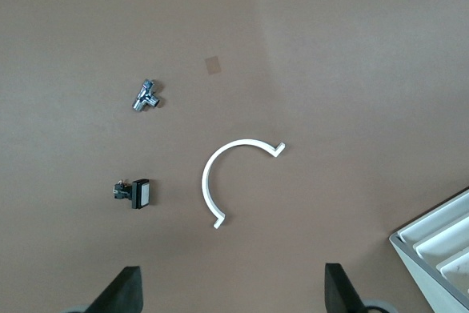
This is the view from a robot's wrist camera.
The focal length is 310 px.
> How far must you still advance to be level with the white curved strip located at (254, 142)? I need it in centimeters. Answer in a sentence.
In the gripper's forward direction, the gap from the tips to the white curved strip located at (254, 142) measures 41 cm.
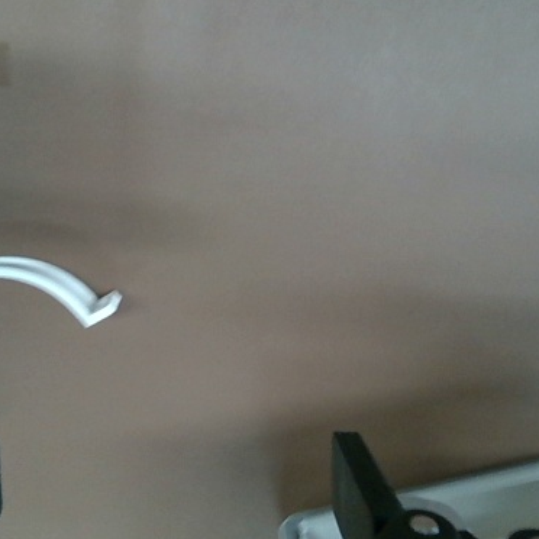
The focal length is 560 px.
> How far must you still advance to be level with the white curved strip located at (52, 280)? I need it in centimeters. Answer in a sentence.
In the gripper's forward direction, the gap from the tips to the white curved strip located at (52, 280) measures 26 cm.
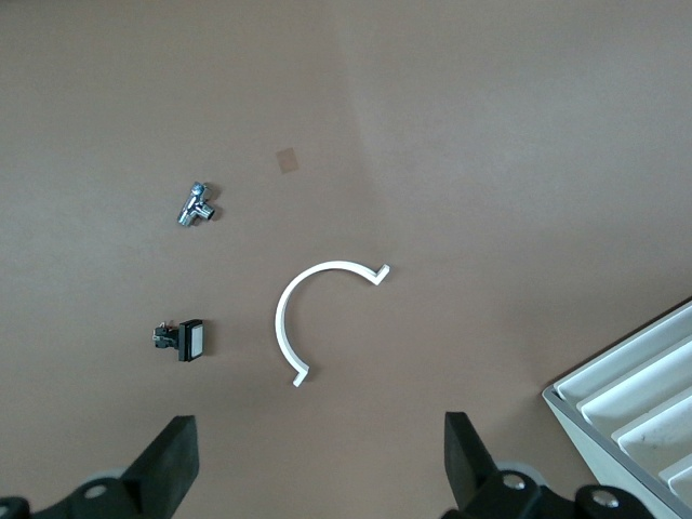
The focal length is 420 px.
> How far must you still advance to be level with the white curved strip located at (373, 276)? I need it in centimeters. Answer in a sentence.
In the gripper's forward direction, the gap from the tips to the white curved strip located at (373, 276) measures 38 cm.
